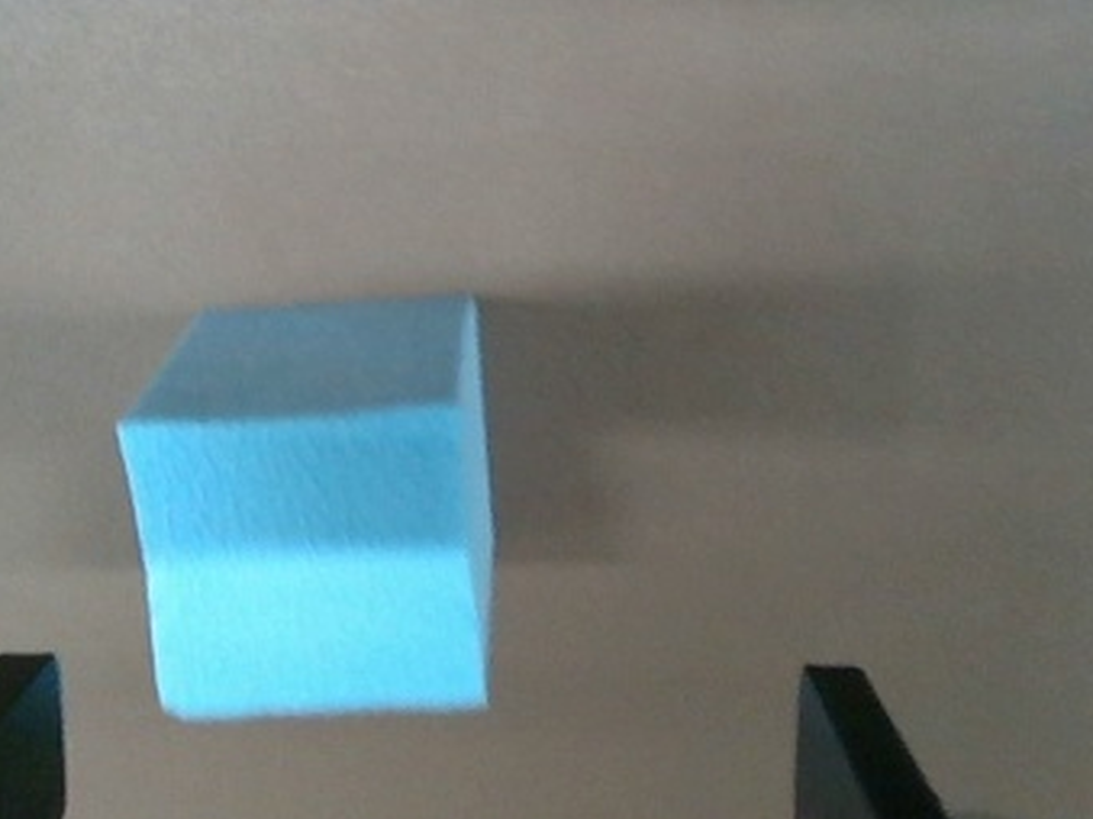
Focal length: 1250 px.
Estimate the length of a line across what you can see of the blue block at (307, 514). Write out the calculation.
Real span ≈ 7.9 cm
Edge pixels: (295, 308), (320, 714)
Span in pixels = sqrt((320 - 295)^2 + (714 - 308)^2) = 407 px
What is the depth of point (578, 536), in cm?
27.9
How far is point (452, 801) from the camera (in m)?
0.300
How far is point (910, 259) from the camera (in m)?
0.261
